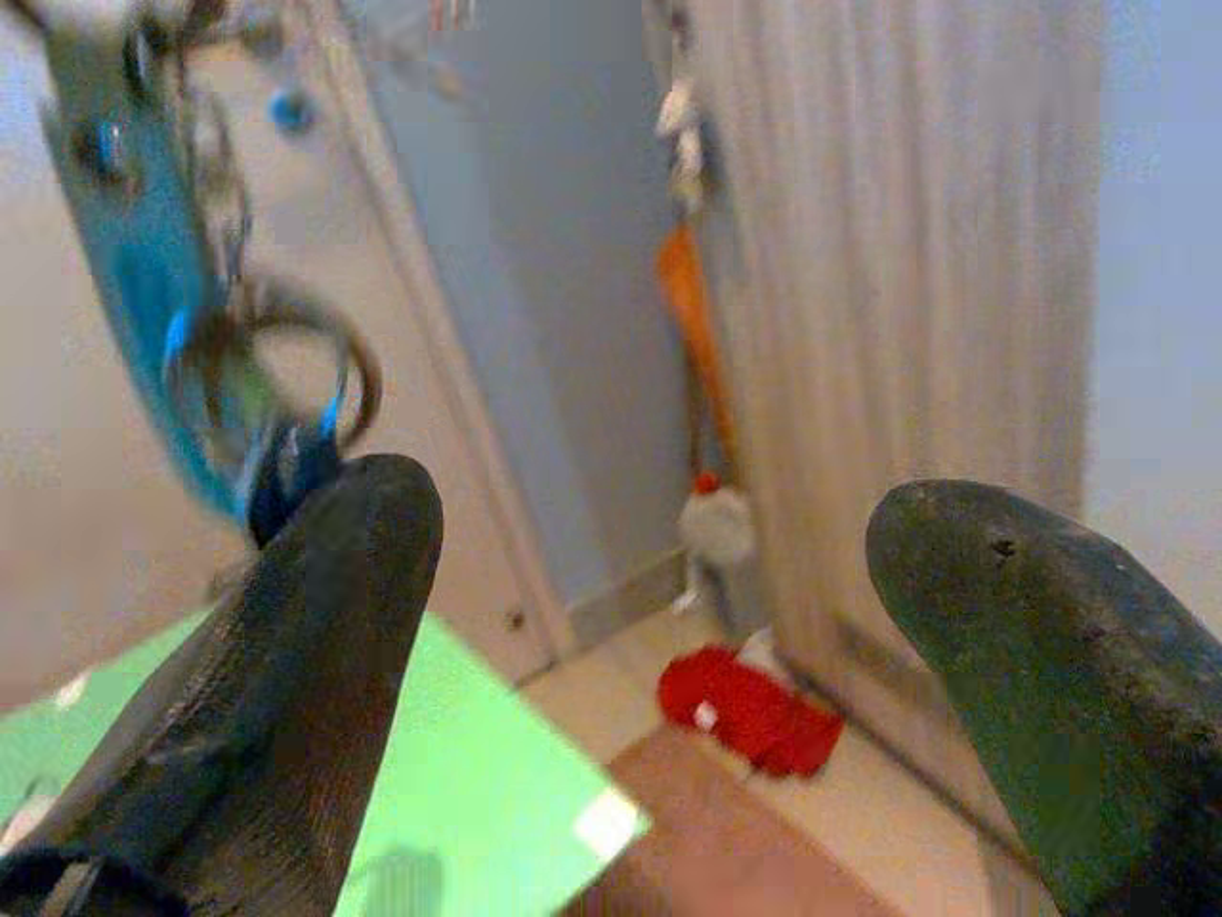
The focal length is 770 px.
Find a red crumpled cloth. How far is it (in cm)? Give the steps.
Position in the image: (751, 711)
Edges: (667, 667), (829, 757)
Span in the image = sqrt((829 - 667)**2 + (757 - 667)**2) = 185 px
True span ~ 26.5 cm
Depth = focal length * true span / span in the image = 770 * 26.5 / 185 = 110.3 cm
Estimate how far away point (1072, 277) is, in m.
0.456
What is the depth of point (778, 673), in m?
1.070
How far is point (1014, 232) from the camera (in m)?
0.476
